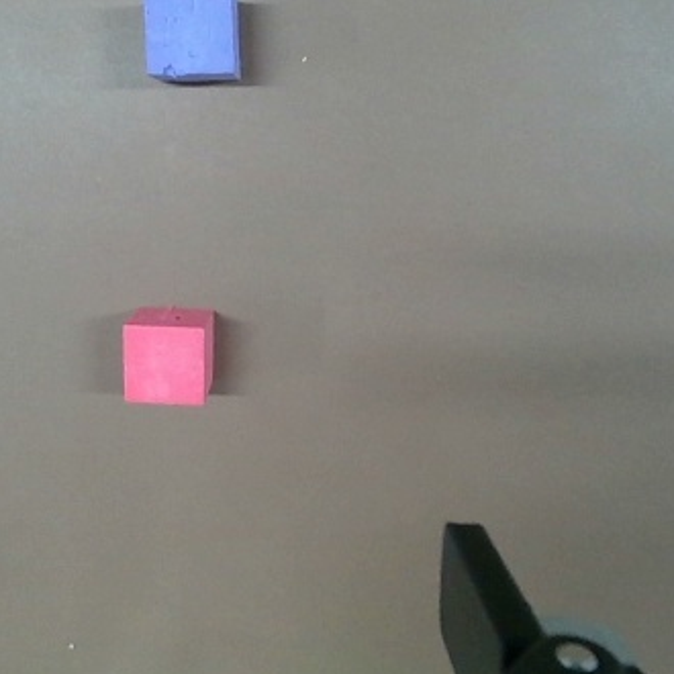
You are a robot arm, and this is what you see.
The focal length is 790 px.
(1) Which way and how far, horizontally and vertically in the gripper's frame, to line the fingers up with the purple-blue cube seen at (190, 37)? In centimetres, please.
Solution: left 3.8, up 18.7
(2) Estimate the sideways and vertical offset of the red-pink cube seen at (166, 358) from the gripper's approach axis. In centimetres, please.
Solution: left 5.9, down 4.0
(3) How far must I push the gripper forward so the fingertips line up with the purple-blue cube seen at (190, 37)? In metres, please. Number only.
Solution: 0.399
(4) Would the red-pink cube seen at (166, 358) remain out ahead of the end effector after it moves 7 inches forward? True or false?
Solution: True.
